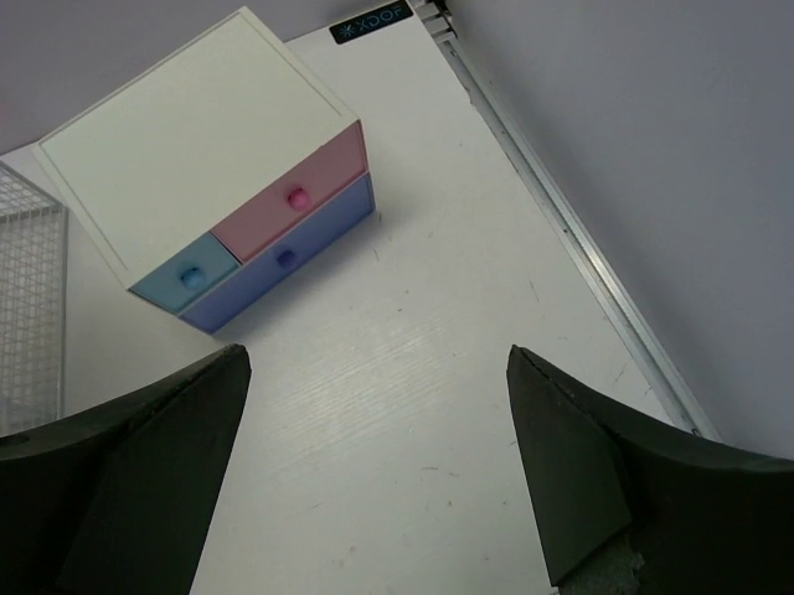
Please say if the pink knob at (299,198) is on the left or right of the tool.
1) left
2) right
1
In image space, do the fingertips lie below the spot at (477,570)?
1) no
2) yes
1
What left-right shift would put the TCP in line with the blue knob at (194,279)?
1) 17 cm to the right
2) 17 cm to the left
2
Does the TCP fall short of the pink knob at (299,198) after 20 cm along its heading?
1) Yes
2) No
1
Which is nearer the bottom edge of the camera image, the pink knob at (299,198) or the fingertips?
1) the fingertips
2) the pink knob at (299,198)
1
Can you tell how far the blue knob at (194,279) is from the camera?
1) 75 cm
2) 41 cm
2
